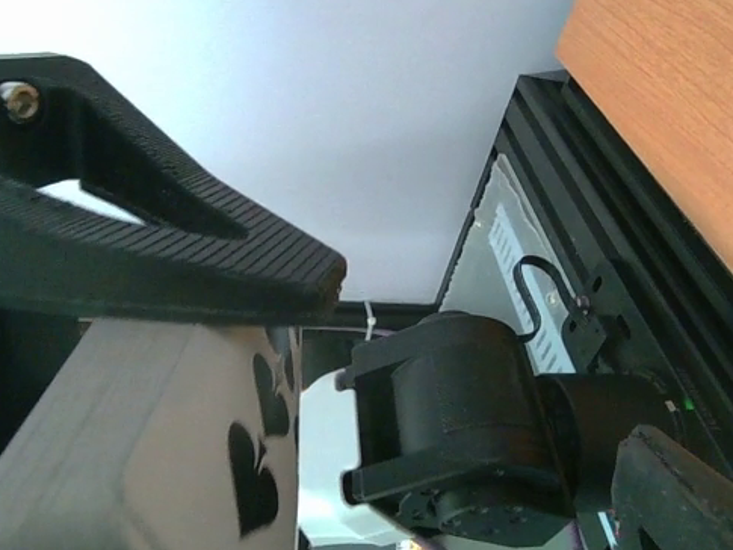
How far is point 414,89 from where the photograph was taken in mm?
481

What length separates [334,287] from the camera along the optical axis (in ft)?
0.282

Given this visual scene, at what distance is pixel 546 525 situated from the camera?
0.231 m

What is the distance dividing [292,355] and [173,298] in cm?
3.0

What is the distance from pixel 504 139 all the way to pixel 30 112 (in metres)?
0.442

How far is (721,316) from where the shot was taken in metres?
0.259

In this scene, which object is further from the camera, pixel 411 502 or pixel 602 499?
pixel 602 499

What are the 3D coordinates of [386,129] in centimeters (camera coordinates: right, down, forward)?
(1.7, -12.6, 50.6)

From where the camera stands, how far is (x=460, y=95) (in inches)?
19.17

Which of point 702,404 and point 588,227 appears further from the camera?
point 588,227

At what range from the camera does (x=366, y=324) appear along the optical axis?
64.5cm

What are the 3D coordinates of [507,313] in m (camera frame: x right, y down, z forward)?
(0.113, 0.031, 0.471)

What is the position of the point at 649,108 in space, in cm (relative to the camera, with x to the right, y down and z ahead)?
(15.2, -9.0, 30.2)

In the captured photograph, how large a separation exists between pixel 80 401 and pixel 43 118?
0.065m

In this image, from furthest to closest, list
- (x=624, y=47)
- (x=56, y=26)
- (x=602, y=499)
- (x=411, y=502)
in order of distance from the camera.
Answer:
(x=56, y=26)
(x=624, y=47)
(x=602, y=499)
(x=411, y=502)

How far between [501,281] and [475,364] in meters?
0.265

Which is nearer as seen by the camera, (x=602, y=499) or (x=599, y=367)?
(x=602, y=499)

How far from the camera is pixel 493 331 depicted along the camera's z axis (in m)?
0.246

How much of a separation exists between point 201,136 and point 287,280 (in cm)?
44.9

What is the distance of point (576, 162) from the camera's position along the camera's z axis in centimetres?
38.4

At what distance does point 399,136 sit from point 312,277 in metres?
0.448

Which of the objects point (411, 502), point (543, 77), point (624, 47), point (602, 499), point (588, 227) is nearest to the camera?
point (411, 502)

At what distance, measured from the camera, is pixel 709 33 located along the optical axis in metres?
0.261
